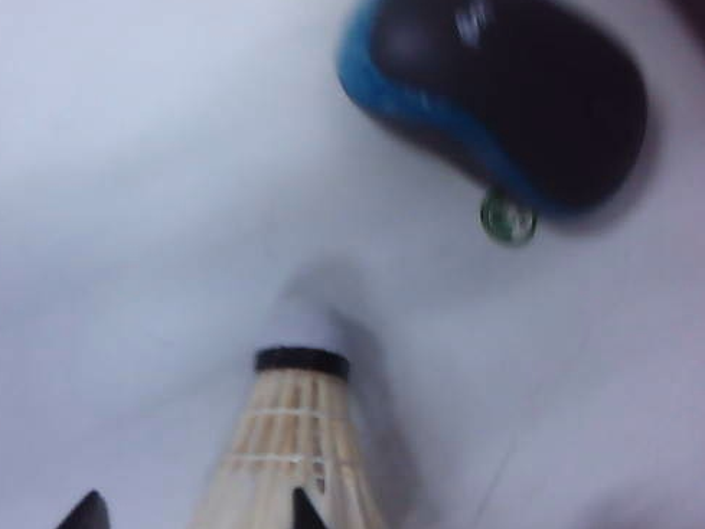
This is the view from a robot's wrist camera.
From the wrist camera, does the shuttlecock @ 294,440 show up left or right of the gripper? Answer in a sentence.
Compared with the jaws, the shuttlecock @ 294,440 is off to the right.
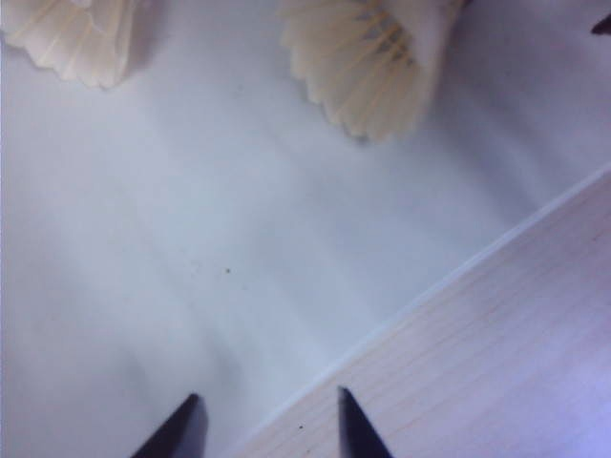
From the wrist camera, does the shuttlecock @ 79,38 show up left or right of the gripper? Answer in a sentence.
Compared with the jaws, the shuttlecock @ 79,38 is off to the left.
